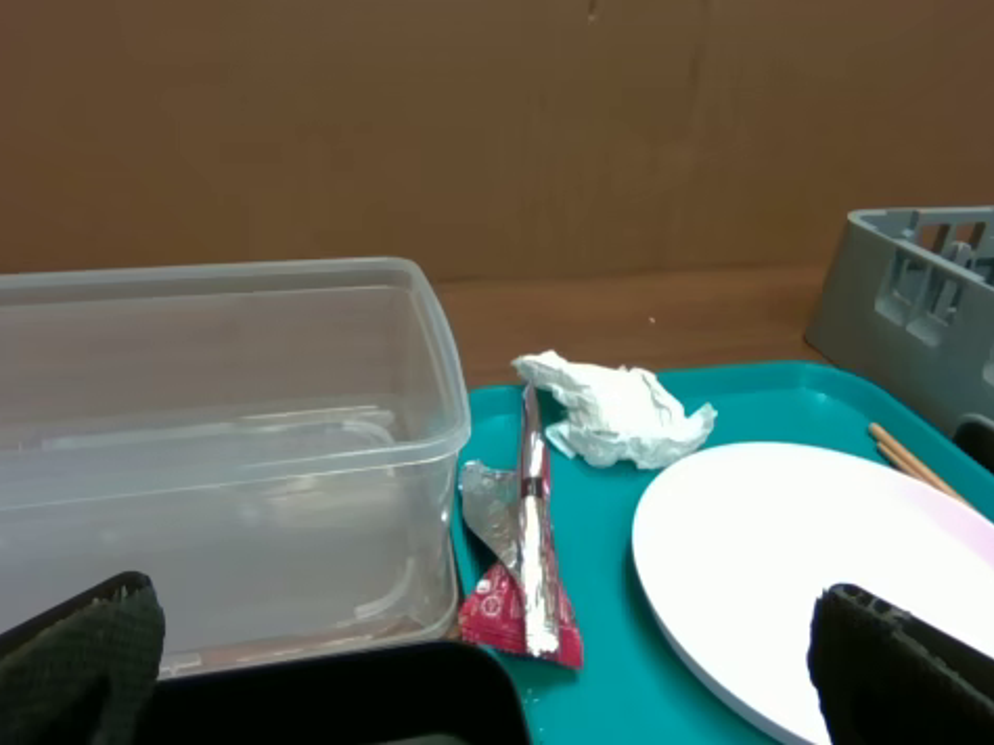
> Calculate the end-effector-frame translation, excluding approach, that aligns the gripper with the teal tray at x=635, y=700. Give it in millimeters.
right 57 / down 158
> What is the Euclidean distance from the gripper fingertips to the tissue at x=624, y=423 (millimeters)?
296
> How far ahead along the tool axis is the teal tray from the TCP (millimeters)?
109
